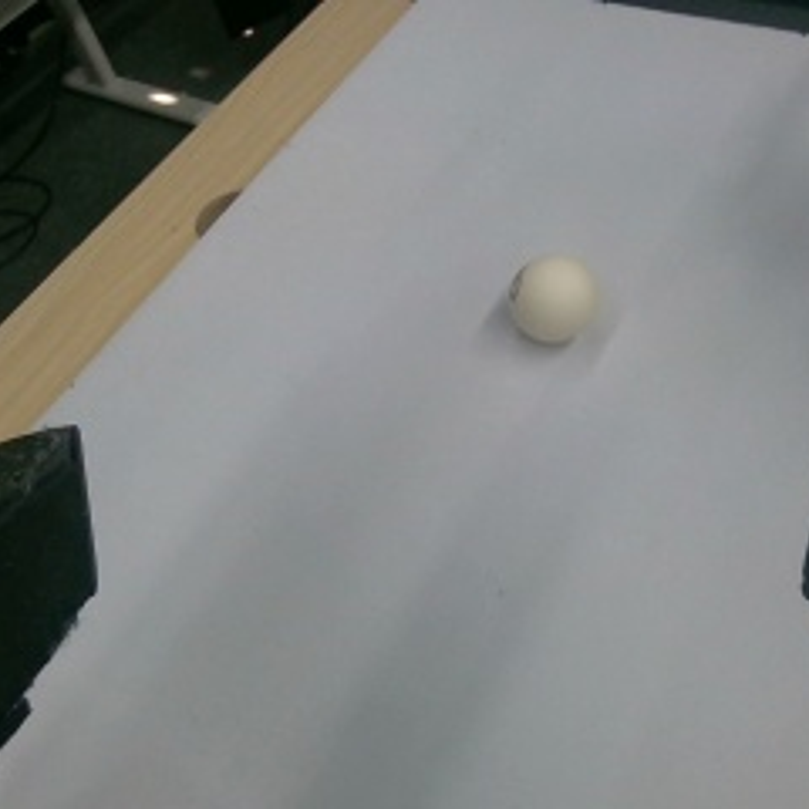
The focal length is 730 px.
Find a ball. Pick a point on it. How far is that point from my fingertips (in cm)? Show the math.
Where the fingertips would meet: at (446, 453), depth ≈ 11.4 cm
Ball: at (551, 298), depth ≈ 32.2 cm
Ahead = object depth − fingertip depth = 32.2 − 11.4 = 20.8 cm
Right of the fingertips ≈ 6.4 cm
Down from the fingertips ≈ -5.4 cm
Total distance = √(ahead² + right² + down²) = √(20.8² + 6.4² + (-5.4)²) = 22.4 cm
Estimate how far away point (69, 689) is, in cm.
29.8
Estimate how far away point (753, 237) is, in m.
0.36
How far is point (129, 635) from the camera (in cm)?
30.6
